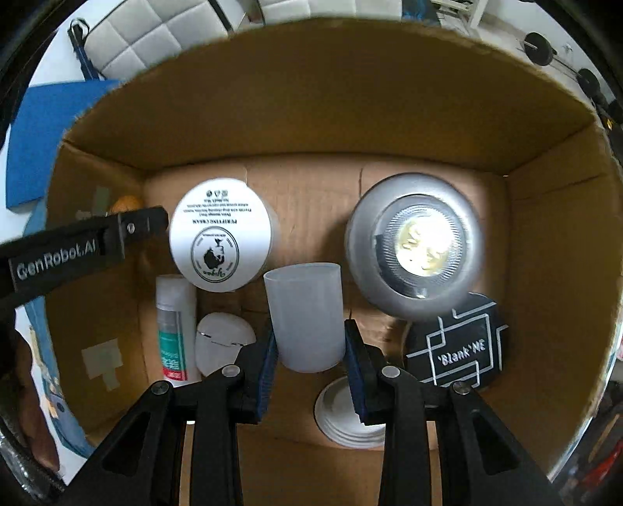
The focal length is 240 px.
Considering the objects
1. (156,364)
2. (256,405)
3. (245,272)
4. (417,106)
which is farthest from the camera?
(156,364)

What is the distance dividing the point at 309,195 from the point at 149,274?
0.559 ft

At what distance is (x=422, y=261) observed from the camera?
0.338 ft

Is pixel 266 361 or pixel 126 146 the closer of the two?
pixel 266 361

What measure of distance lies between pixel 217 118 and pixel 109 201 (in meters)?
0.14

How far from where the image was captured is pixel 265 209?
13.4 centimetres

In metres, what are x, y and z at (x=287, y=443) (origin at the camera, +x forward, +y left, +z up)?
(0.177, 0.021, -0.170)

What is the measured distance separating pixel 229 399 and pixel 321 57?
136mm

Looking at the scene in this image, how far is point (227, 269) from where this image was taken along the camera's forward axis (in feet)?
0.46

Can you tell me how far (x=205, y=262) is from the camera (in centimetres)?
14.0

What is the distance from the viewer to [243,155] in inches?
6.71

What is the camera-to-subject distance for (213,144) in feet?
0.49

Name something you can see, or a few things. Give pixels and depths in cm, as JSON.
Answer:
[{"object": "round lid", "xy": [337, 422], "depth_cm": 14.4}, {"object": "cup", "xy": [306, 315], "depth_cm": 9.3}, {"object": "cardboard box", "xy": [312, 117], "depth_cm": 12.1}, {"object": "tube", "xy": [175, 327], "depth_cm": 15.8}, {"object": "patterned disc", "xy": [458, 346], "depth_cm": 12.3}, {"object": "earbud case", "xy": [224, 341], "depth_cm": 16.3}]

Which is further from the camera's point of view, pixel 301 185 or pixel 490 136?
pixel 301 185

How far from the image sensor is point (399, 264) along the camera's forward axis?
10.5 cm

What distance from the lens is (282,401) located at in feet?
0.59

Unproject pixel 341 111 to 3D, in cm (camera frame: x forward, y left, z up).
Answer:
(11.3, -1.8, 8.4)
